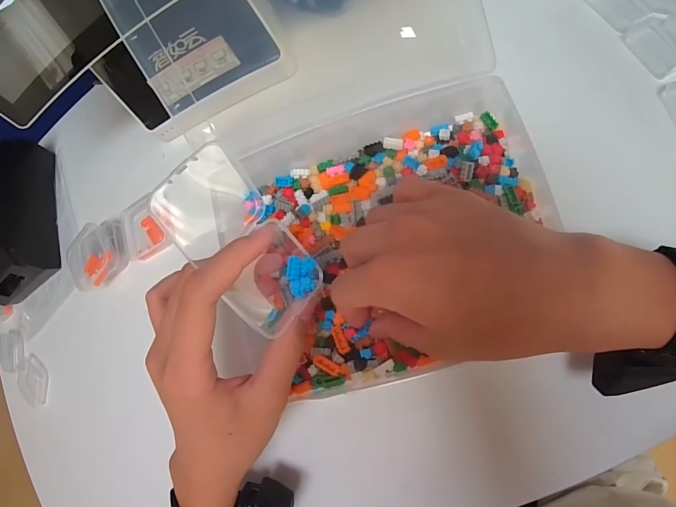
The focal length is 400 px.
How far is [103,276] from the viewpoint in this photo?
0.35 m

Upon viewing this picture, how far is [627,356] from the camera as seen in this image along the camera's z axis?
18.4cm

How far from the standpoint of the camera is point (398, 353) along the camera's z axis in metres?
0.27

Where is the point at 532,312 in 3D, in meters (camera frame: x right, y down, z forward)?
(0.089, 0.025, 0.168)

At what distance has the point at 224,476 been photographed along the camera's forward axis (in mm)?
222

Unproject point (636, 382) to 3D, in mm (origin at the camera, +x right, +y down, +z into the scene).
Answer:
(184, 74, 187)

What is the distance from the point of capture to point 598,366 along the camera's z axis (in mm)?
204

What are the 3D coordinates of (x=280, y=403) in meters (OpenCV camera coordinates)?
(-0.036, 0.088, 0.225)

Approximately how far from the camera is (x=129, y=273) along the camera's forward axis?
14.60 inches

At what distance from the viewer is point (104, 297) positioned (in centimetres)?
38.0

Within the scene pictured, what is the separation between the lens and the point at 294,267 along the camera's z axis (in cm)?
24.4

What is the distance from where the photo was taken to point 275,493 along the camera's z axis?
0.26 metres
